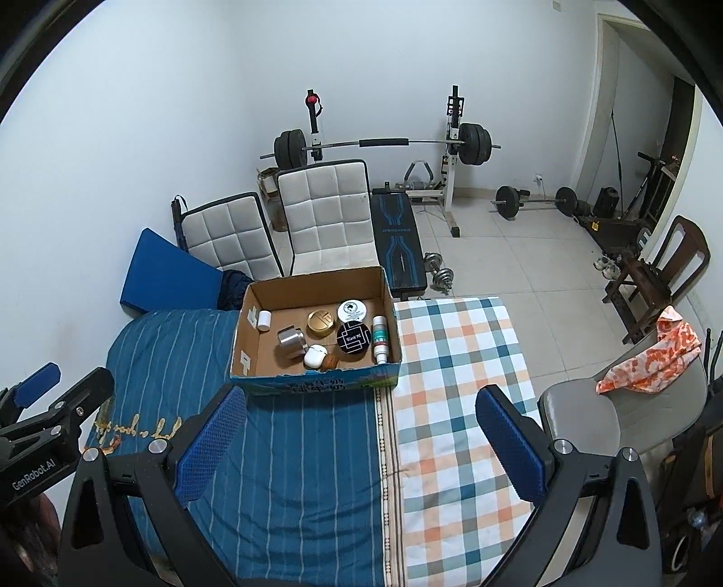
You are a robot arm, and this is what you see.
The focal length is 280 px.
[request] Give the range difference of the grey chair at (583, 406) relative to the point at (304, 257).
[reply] Around -61.0 cm.
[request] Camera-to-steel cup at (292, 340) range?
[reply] Around 59.3 cm.
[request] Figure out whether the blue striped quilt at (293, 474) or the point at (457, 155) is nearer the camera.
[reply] The blue striped quilt at (293, 474).
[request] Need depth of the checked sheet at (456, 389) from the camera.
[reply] Around 56.1 cm.
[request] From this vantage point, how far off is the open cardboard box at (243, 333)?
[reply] Around 59.6 cm.
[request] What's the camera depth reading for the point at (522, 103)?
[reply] Around 154.6 cm.
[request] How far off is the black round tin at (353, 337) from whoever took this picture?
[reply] Around 60.5 cm.
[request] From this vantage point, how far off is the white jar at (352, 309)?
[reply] Around 65.6 cm.
